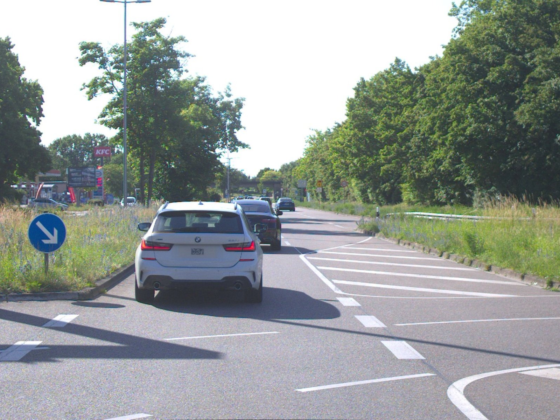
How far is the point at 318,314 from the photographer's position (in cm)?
1558

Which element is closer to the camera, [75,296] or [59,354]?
[59,354]

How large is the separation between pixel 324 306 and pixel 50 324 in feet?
14.6

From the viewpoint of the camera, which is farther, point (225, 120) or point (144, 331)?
point (225, 120)

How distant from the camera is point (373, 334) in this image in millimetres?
13420

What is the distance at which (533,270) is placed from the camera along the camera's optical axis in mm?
23297

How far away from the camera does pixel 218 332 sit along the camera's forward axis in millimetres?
13599

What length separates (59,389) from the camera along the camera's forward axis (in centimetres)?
935

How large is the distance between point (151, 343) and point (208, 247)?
3.56 m

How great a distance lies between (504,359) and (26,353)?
4.56 metres

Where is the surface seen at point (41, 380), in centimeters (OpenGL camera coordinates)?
(-195, -139, -979)

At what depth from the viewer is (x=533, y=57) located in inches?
2675

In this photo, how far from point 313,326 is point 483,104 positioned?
55.5 meters

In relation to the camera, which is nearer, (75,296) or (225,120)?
(75,296)

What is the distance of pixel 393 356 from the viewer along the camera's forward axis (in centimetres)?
1151

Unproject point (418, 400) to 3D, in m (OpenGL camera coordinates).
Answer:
(1.04, -1.43, -9.10)

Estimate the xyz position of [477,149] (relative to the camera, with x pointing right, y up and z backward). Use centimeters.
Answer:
(1173, 352, -7130)

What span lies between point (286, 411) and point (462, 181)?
7252 cm

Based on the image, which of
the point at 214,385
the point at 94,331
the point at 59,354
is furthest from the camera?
the point at 94,331

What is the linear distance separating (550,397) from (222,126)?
231ft

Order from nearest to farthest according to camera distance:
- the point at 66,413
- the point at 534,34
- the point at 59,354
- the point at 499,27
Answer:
the point at 66,413
the point at 59,354
the point at 534,34
the point at 499,27

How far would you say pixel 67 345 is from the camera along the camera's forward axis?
39.5 feet

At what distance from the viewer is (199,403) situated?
348 inches
